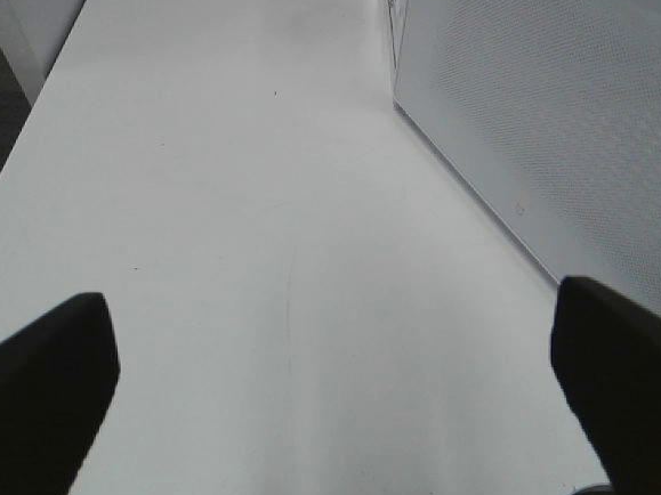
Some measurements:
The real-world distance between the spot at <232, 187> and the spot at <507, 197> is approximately 22.6 centimetres.
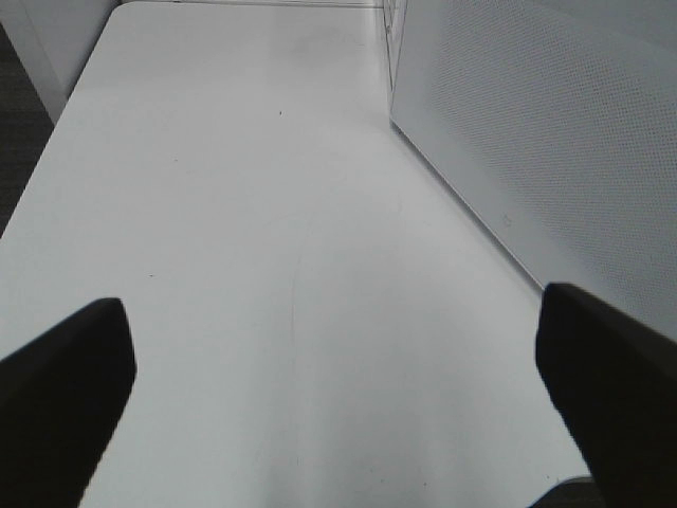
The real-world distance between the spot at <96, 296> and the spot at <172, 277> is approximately 5.8 centimetres.
